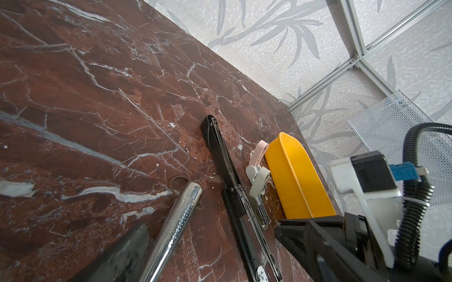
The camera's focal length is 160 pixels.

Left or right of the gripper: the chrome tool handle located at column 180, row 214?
Left.

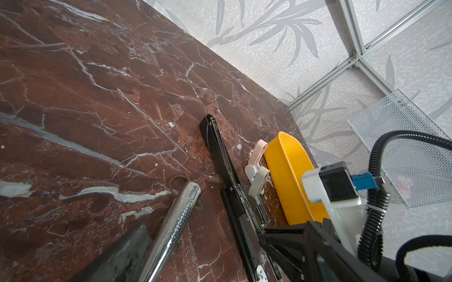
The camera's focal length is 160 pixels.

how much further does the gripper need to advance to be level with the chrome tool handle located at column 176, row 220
60 mm.

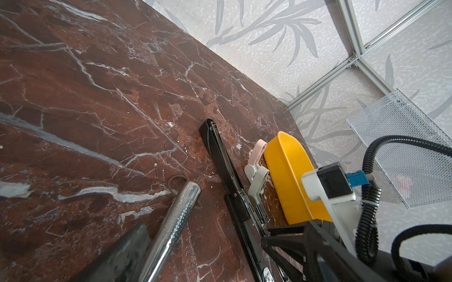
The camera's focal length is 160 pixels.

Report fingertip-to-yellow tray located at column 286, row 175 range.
315 mm.

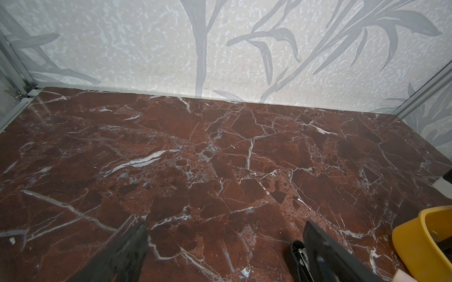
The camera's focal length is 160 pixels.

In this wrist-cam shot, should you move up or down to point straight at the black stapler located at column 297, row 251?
Down.

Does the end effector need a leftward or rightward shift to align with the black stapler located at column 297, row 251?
Right.

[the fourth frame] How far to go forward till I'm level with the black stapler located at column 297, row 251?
66 mm.

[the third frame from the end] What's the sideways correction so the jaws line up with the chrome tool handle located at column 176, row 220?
Left by 53 mm.

